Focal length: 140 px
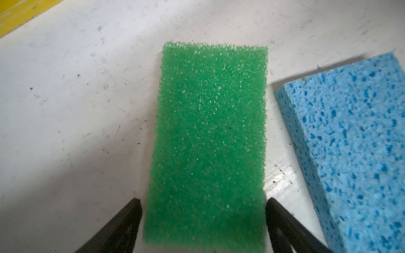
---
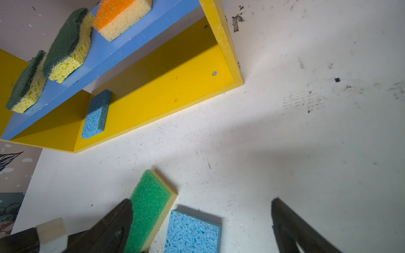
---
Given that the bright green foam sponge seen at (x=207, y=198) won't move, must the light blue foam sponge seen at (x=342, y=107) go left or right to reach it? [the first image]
left
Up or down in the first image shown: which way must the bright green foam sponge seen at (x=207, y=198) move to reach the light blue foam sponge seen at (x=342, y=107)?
up
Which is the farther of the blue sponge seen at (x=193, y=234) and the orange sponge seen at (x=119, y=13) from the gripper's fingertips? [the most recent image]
the orange sponge
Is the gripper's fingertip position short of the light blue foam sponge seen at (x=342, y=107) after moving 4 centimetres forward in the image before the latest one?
no
